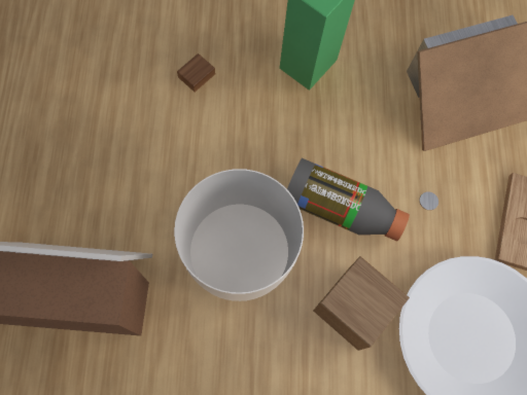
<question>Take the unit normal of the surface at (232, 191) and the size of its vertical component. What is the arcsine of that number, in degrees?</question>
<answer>5</answer>
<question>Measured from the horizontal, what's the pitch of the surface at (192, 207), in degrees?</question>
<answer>87</answer>
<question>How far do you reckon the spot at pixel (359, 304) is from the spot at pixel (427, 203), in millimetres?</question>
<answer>155</answer>
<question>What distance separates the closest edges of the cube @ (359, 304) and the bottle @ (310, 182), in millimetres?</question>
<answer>30</answer>
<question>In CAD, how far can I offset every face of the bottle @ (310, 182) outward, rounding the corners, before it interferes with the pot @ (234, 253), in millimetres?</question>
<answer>11</answer>
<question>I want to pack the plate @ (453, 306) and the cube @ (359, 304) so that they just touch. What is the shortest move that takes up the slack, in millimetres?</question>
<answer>4</answer>
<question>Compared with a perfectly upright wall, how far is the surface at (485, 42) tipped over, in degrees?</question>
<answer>43</answer>
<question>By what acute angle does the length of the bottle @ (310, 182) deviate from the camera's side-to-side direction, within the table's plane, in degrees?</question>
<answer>24</answer>
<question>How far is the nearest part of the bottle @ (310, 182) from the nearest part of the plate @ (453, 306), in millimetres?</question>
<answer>39</answer>
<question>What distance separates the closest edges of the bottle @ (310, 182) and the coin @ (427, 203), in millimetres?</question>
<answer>33</answer>
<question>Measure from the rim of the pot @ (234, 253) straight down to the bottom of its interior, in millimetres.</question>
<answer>82</answer>
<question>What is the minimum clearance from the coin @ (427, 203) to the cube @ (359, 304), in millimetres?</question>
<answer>103</answer>
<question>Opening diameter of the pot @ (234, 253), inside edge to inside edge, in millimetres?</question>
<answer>109</answer>
